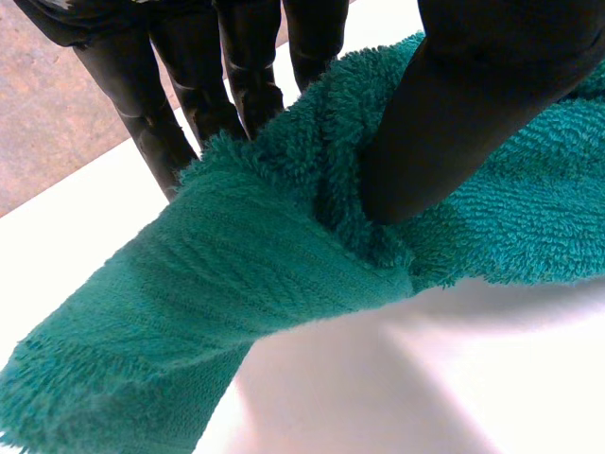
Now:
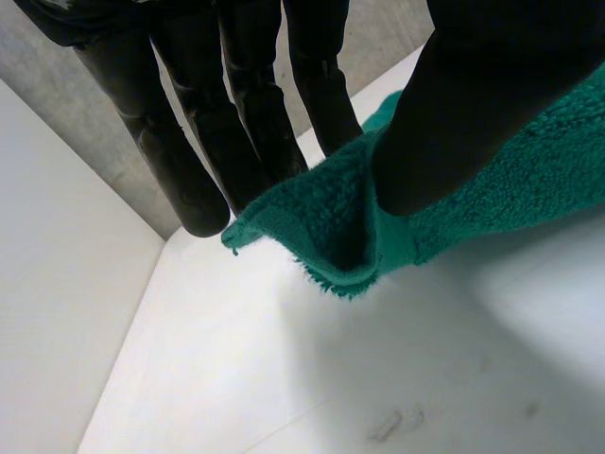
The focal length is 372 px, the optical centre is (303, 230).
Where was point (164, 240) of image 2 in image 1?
out of view
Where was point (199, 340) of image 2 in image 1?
out of view
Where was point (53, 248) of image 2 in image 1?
out of view
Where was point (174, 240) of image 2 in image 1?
out of view
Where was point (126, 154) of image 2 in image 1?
out of view
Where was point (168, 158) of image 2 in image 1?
on the gripper
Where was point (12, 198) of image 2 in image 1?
out of view
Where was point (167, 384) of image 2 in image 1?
out of view
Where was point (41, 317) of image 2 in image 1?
out of view
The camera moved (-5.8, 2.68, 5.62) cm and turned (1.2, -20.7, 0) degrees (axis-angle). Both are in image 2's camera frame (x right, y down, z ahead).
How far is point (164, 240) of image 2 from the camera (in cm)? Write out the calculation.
Match in image 1: out of view, so can't triangulate
Estimated depth ≈ 71.1 cm
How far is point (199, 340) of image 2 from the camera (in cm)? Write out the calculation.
Match in image 1: out of view, so can't triangulate
Estimated depth ≈ 31.1 cm
